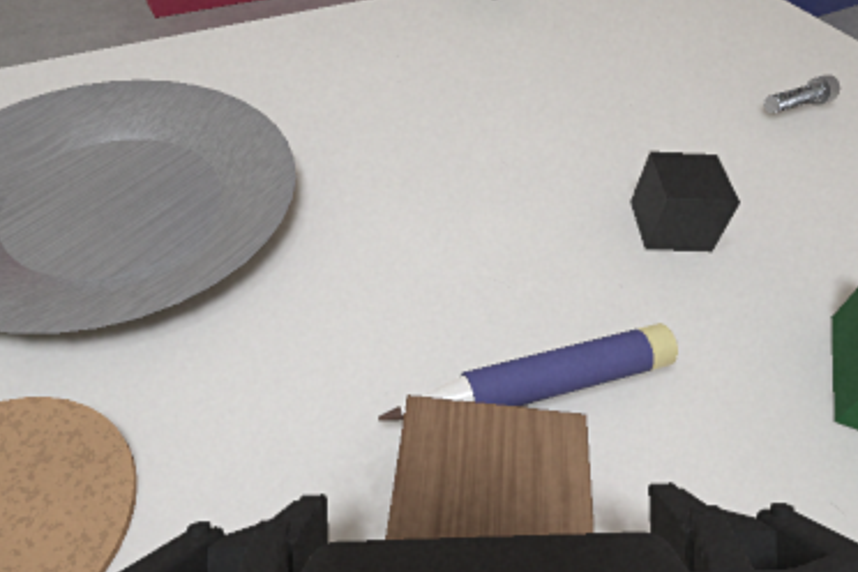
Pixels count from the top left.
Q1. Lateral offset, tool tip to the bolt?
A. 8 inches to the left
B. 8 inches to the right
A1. B

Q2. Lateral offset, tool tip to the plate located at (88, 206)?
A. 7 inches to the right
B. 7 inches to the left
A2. B

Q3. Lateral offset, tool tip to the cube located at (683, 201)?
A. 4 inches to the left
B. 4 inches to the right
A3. B

